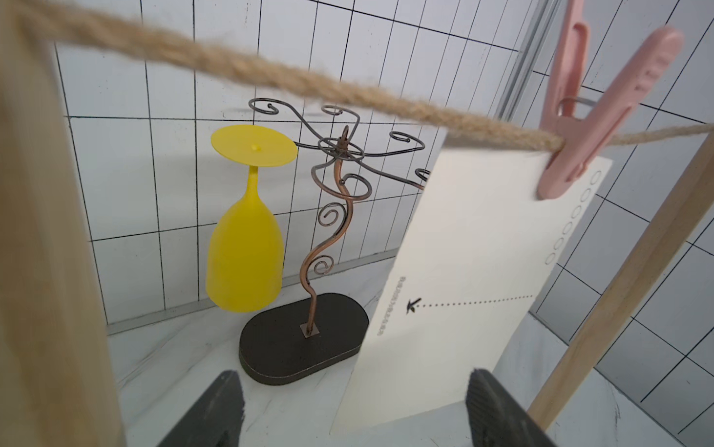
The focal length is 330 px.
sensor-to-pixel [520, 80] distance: 28.0 inches
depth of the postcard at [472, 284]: 6.2 inches
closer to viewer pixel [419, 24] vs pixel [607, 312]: pixel [607, 312]
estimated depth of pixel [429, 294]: 5.8 inches
